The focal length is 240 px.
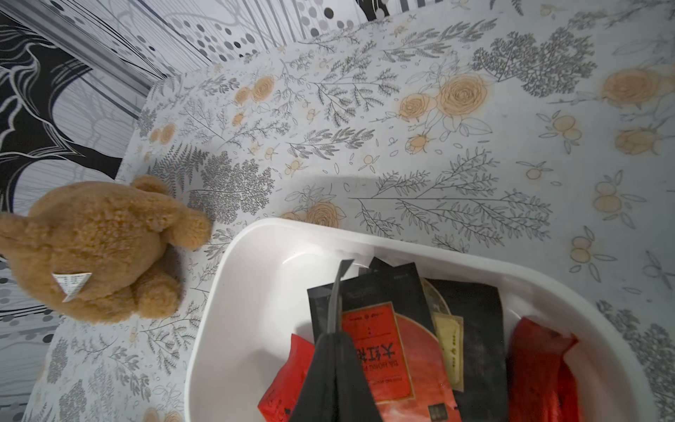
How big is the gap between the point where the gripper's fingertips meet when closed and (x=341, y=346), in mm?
14

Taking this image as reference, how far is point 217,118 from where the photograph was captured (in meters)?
0.370

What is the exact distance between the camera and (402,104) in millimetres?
240

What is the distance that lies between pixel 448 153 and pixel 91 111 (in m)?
0.665

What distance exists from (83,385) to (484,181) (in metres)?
0.566

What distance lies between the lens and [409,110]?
234 millimetres

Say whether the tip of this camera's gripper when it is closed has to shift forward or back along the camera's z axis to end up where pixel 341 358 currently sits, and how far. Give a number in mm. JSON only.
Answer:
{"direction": "back", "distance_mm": 18}

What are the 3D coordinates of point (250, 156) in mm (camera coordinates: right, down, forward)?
(-112, -68, 316)

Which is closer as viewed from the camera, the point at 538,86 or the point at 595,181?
the point at 595,181

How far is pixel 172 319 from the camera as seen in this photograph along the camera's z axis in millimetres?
299

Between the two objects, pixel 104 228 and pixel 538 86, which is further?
pixel 104 228

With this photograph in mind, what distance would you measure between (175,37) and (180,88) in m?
0.079

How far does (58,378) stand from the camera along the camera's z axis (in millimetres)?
370

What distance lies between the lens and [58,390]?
363mm

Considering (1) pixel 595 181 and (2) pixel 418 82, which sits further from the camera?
(2) pixel 418 82

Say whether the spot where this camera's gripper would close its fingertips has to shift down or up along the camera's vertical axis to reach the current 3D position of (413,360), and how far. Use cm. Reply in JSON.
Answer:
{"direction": "down", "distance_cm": 3.0}

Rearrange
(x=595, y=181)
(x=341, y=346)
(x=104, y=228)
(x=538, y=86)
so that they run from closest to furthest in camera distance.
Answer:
1. (x=341, y=346)
2. (x=595, y=181)
3. (x=538, y=86)
4. (x=104, y=228)

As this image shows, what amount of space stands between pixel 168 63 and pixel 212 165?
28.2 centimetres

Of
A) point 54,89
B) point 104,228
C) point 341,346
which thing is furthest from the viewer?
point 54,89

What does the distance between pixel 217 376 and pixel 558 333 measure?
0.765ft

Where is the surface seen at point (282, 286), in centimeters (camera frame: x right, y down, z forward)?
(-5.2, 7.0, 23.7)

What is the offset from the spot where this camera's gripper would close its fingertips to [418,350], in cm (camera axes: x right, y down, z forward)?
(4.8, 2.5, 4.3)

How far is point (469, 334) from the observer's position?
0.137m

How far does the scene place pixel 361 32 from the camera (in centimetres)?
28.8

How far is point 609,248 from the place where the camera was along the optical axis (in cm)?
15.0

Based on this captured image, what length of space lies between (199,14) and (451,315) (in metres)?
0.472

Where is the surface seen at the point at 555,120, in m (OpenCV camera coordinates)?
(0.170, -0.064, 0.181)
